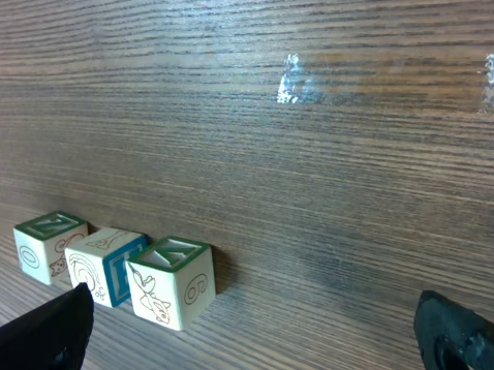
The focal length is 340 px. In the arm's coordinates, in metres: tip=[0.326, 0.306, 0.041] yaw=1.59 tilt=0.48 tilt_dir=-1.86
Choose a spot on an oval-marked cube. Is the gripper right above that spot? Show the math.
Oval-marked cube: pixel (171, 281)
Where the gripper would land: (310, 235)
Gap right in the image ≈ -0.052 m
Gap up in the image ≈ -0.021 m
Image right, in the arm's axes = (cos(yaw), sin(yaw)) = (cos(1.59), sin(1.59)) = (-0.019, 1.000)
Image up, in the arm's axes = (-sin(yaw), cos(yaw)) = (-1.000, -0.019)
Move = gap right × image right + gap up × image up = -0.052 × (-0.019, 1.000) + (-0.021) × (-1.000, -0.019) = (0.022, -0.052) m
Target = tip + move = (0.326, 0.306) + (0.022, -0.052) = (0.348, 0.254) m
Distance to move = √(0.022² + (-0.052)²) = 0.056 m
Lined up (within 0.02 m)? 0.056 ≥ 0.02, so no
